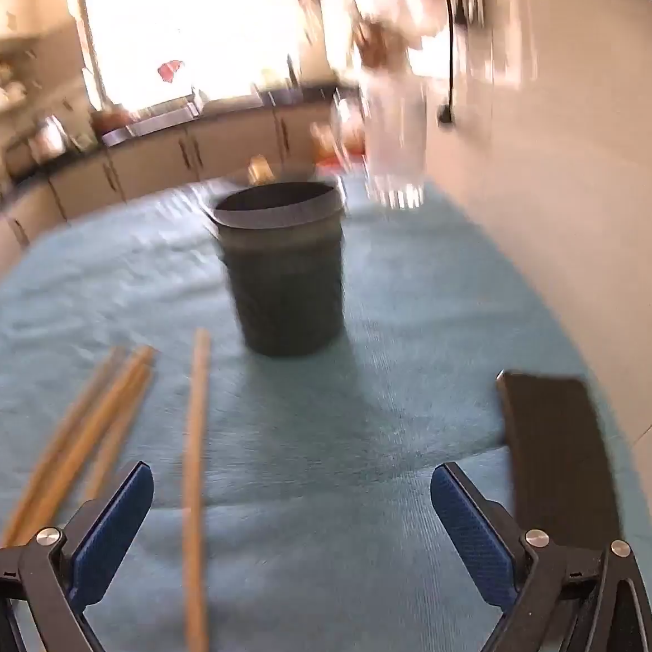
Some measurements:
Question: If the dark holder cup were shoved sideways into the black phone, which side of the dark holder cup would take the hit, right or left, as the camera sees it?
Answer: right

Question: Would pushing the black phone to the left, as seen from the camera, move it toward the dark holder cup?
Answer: yes

